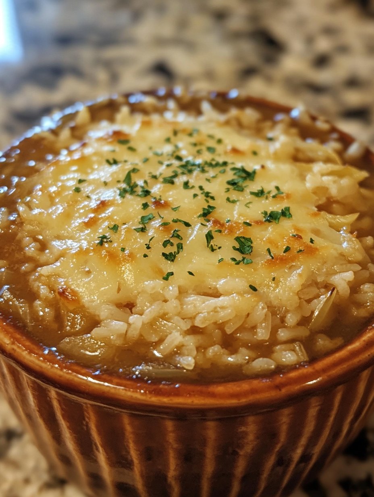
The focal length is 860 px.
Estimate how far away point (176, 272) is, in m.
0.224
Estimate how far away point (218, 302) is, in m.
0.216
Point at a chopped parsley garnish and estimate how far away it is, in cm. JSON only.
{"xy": [276, 215], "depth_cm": 23.8}
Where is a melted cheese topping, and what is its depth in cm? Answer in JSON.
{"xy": [183, 210], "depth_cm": 24.0}
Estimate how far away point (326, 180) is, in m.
0.255
